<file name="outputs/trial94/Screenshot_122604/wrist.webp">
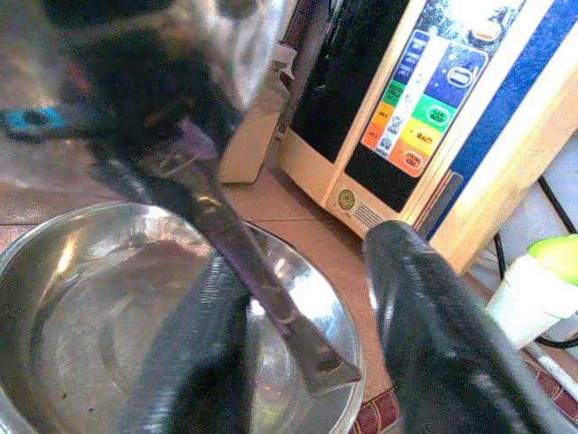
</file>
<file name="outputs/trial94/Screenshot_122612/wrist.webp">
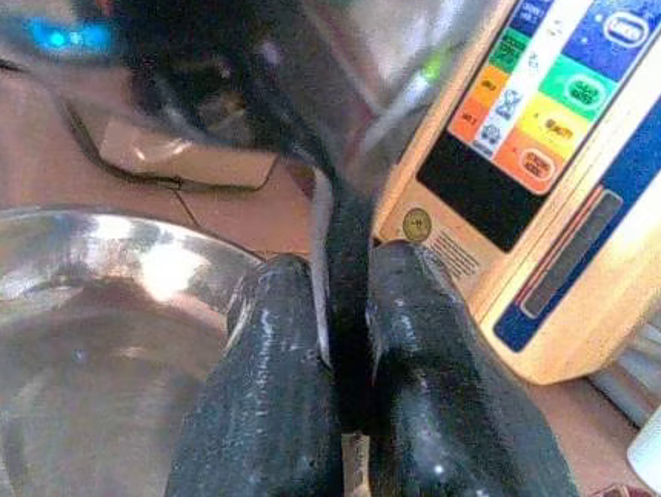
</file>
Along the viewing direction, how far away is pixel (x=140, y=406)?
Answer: 21.4 cm
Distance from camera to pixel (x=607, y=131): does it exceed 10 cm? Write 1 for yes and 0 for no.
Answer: 1
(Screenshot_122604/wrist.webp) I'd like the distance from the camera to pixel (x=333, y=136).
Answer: 35.2 cm
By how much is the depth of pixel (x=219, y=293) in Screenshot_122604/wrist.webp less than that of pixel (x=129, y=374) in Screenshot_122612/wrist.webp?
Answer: 14.8 cm
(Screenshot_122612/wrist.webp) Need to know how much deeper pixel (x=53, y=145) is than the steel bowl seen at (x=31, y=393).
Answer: 13.5 cm
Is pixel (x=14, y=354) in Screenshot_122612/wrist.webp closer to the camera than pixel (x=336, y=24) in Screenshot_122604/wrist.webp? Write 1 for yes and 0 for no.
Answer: 1
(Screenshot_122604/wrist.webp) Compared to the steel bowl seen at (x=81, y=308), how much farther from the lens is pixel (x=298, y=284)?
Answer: 3.9 cm
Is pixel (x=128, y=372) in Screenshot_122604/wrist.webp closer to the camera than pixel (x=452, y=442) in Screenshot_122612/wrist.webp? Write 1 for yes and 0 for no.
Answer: 0
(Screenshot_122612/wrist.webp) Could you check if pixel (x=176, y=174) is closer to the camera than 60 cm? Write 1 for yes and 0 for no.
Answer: 1
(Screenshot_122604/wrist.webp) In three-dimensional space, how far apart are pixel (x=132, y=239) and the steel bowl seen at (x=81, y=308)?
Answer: 4.9 cm
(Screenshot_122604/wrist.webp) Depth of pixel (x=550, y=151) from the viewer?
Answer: 27.6 cm
